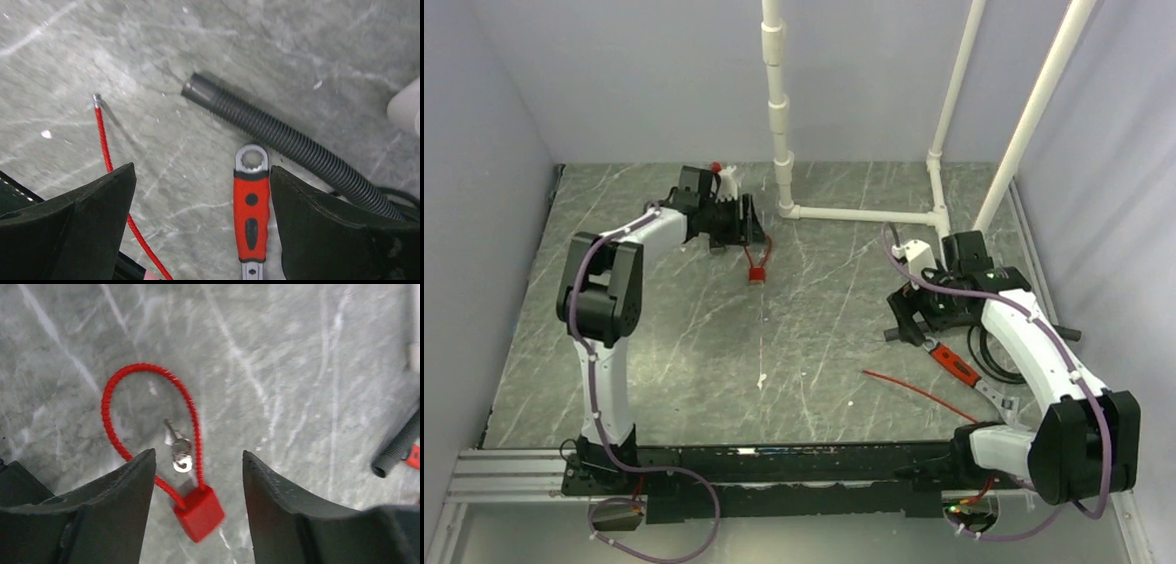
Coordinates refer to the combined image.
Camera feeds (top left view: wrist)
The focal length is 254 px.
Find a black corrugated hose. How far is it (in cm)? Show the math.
Pixel: (274, 137)
Opposite edges: (187, 79), (399, 213)
Span in pixels = sqrt((399 - 187)^2 + (213 - 79)^2) = 251 px
True span: about 22.2 cm
Distance from the camera = focal length * true span / span in pixels = 254 * 22.2 / 251 = 22.5 cm
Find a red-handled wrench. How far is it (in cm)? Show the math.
Pixel: (250, 210)
Opposite edges: (233, 212), (269, 212)
Span in pixels = 269 - 233 = 36 px
True span: about 3.6 cm
Distance from the camera = focal length * true span / span in pixels = 254 * 3.6 / 36 = 25.4 cm
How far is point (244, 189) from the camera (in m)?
0.243
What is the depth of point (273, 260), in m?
0.286
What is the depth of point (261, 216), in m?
0.250
